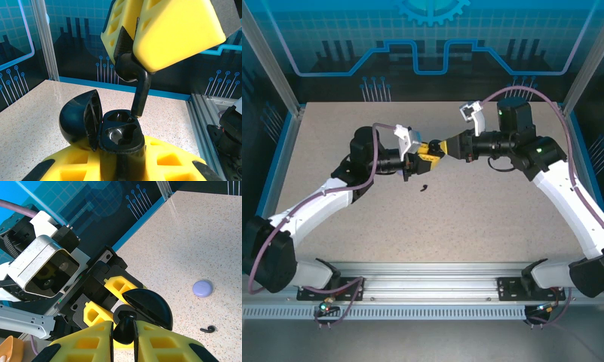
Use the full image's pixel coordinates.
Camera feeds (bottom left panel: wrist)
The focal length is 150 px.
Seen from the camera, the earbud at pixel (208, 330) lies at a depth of 35.7 cm.
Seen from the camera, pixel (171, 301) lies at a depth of 45.5 cm.
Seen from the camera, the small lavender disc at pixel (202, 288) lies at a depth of 40.4 cm.
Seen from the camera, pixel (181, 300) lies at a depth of 44.2 cm.
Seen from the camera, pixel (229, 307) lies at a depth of 36.4 cm.
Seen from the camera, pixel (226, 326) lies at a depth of 34.7 cm.
